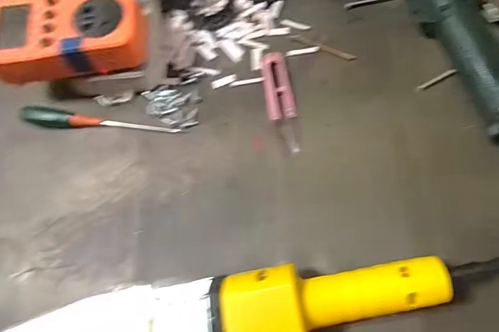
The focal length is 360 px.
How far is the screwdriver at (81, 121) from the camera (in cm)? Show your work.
Edge pixels: (24, 106), (180, 131)
Actual size parallel to the image plane: about 14.3 cm
Apparent size = sqrt((180 - 24)^2 + (131 - 106)^2) = 158 px
Distance from the camera = focal length * actual size / apparent size = 360 * 14.3 / 158 = 32.6 cm
